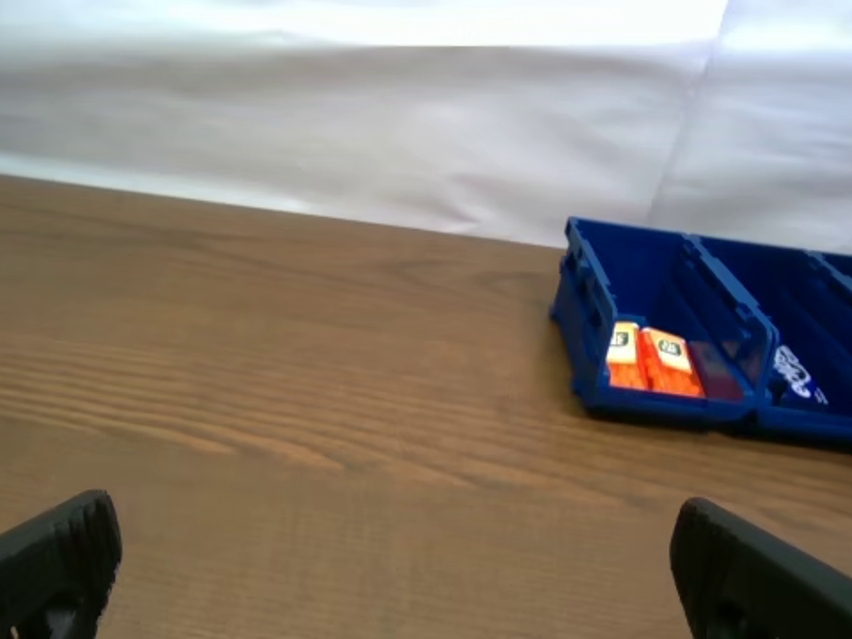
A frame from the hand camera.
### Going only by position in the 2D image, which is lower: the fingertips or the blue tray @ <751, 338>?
the fingertips

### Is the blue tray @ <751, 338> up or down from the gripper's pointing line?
down

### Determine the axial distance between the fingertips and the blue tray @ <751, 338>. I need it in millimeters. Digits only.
258

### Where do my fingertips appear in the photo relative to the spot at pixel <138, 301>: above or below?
below

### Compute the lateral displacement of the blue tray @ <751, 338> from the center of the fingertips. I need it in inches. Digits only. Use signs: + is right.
+8.4

